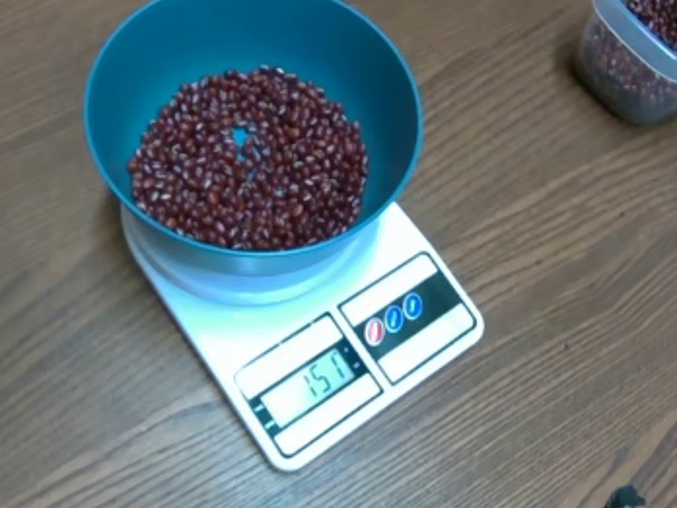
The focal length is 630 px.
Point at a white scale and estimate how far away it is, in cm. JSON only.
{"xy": [320, 339], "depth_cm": 35.6}
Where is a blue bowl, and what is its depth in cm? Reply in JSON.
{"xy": [232, 22], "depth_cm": 35.5}
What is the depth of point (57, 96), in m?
0.423
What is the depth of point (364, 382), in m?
0.354
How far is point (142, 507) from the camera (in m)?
0.334
